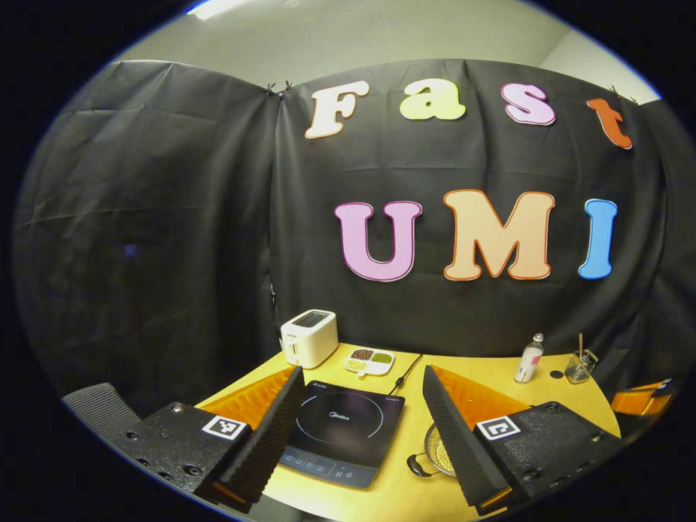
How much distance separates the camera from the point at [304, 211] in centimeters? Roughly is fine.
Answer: 89cm
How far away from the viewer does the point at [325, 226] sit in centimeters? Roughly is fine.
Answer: 86cm
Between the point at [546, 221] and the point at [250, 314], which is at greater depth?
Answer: the point at [250, 314]
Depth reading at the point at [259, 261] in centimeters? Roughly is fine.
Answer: 97cm
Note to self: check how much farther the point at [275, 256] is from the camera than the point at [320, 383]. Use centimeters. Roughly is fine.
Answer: 41cm
